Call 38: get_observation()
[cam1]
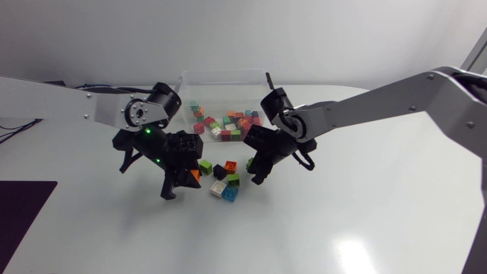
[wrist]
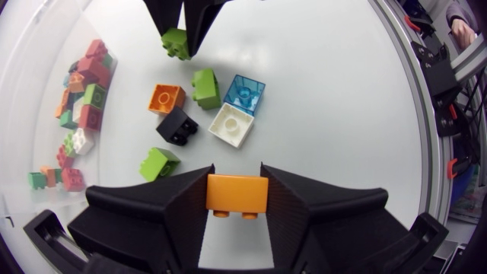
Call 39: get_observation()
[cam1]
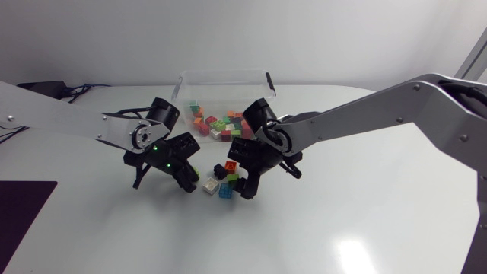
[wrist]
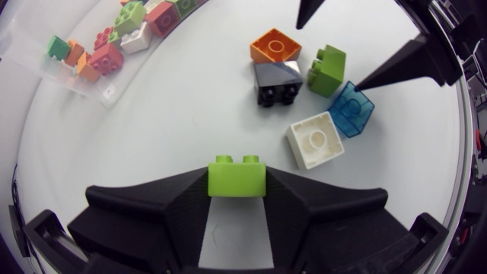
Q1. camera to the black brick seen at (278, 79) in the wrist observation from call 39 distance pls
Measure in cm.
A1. Around 11.0 cm.

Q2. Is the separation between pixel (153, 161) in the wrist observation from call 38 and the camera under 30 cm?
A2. yep

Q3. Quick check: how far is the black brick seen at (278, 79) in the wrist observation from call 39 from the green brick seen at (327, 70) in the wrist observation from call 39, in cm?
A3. Close to 4.0 cm.

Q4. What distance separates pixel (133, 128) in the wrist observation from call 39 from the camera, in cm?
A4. It's about 14.5 cm away.

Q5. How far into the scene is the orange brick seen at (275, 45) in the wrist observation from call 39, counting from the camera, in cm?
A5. Around 13.5 cm.

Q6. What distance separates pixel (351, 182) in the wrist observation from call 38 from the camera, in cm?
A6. Estimated at 15.1 cm.

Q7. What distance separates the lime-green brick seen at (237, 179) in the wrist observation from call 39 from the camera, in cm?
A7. The camera is 8.8 cm from the lime-green brick seen at (237, 179) in the wrist observation from call 39.

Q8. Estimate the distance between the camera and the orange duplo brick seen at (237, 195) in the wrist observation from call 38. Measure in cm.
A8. 8.8 cm.

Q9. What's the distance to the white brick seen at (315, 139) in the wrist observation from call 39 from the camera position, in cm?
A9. Estimated at 11.0 cm.

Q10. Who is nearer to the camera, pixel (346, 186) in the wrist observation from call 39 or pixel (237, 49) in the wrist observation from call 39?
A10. Pixel (346, 186) in the wrist observation from call 39, by the look of it.

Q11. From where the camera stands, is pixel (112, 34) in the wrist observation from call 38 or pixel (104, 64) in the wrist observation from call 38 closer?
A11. The closer one is pixel (104, 64) in the wrist observation from call 38.

